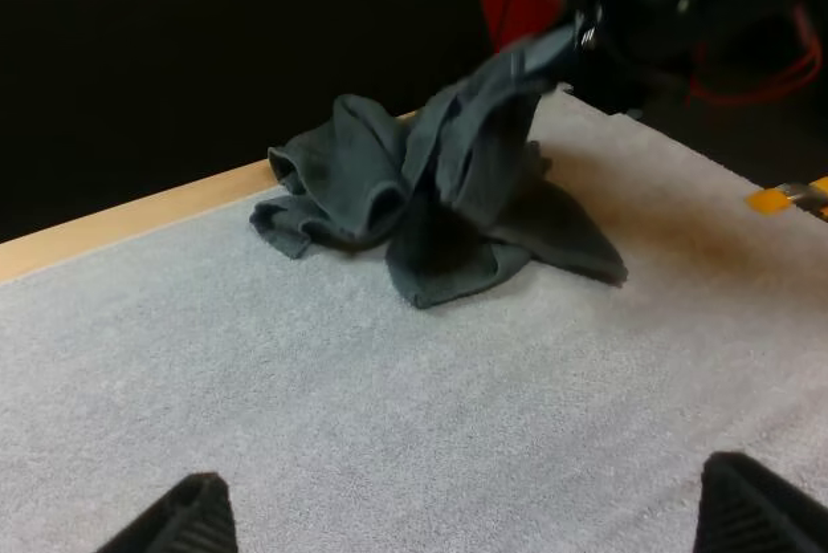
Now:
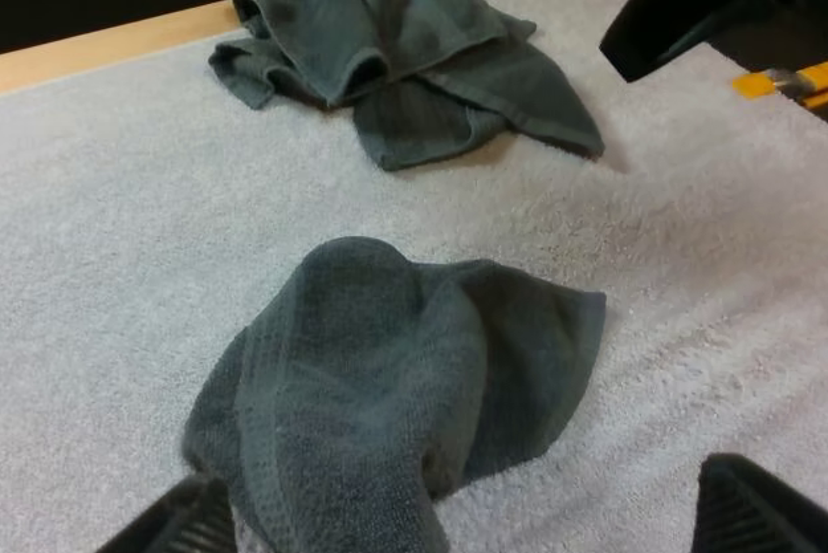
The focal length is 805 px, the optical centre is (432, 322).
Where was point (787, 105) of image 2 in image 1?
[804, 217]
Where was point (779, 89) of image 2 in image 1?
[794, 203]
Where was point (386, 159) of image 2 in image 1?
[418, 298]
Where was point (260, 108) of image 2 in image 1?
[298, 257]
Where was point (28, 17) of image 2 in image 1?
[82, 189]
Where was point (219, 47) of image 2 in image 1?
[258, 206]
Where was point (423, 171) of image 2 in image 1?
[454, 307]
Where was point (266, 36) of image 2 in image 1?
[302, 192]
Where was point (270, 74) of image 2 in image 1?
[305, 226]
